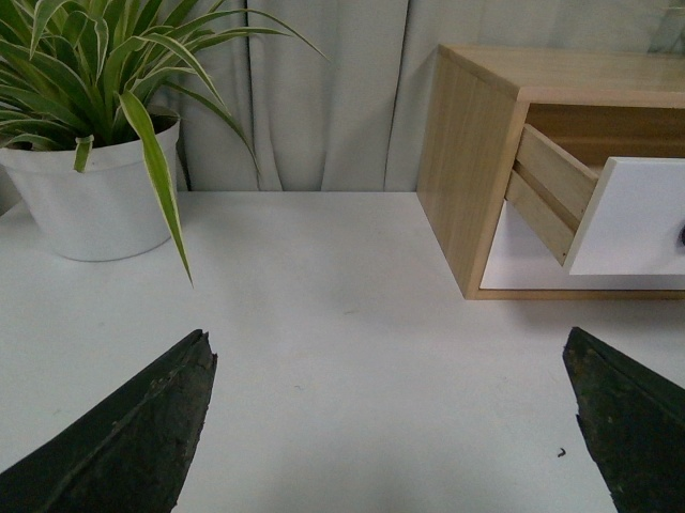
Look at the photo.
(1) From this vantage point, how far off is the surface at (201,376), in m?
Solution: 0.091 meters
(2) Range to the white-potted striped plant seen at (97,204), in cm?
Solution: 42.5 centimeters
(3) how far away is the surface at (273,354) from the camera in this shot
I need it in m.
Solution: 0.374 meters
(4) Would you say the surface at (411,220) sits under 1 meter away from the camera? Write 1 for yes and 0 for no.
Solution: 1
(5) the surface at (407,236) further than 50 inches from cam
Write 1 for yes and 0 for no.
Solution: 0
